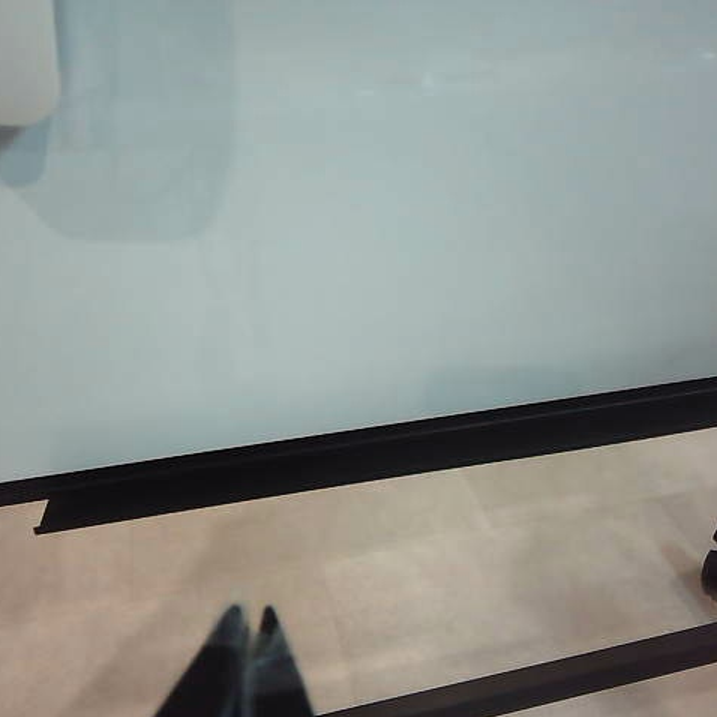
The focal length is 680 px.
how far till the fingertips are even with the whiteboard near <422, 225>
around 0.246 m
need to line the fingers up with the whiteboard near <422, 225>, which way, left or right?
right
